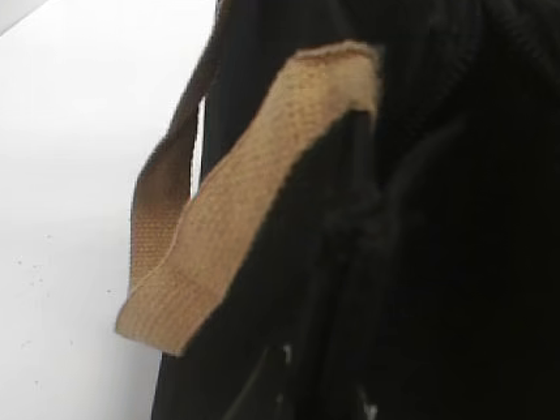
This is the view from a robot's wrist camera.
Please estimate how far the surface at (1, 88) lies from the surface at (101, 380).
359mm
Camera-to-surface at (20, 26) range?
690mm
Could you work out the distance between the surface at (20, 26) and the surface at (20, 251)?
395mm
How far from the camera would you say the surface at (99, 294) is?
351mm
